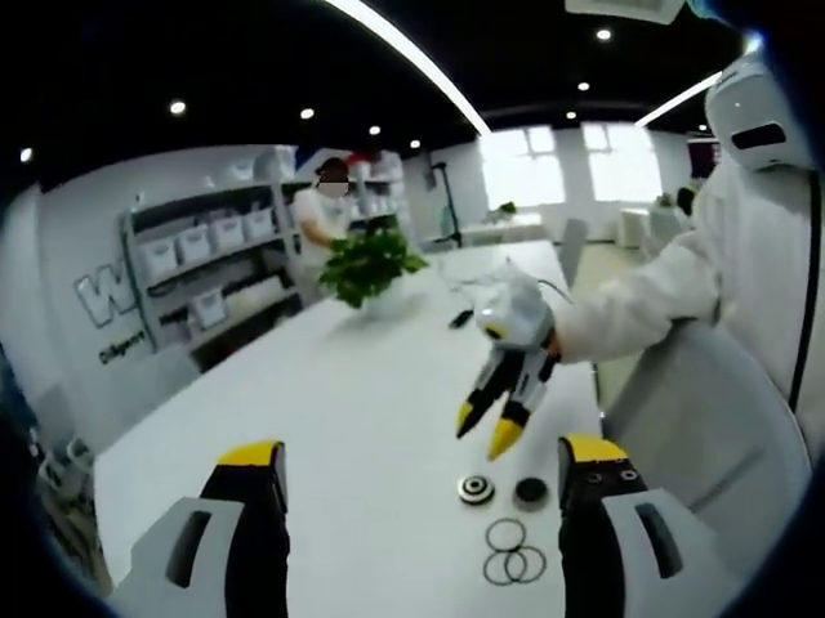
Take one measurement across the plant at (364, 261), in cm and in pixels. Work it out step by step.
True size ≈ 29.1 cm
Opposite edges: (327, 285), (404, 238)
Apparent size = √((404 - 327)² + (285 - 238)²) = 90 px
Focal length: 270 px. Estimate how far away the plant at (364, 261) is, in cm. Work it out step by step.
Distance = focal length · true size / apparent size = 270 · 29.1 / 90 = 87.3 cm
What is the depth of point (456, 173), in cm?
491.2
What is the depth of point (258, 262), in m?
2.551
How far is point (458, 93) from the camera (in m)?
2.511
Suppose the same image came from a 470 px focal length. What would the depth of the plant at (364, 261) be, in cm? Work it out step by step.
Distance = focal length · true size / apparent size = 470 · 29.1 / 90 = 152.0 cm
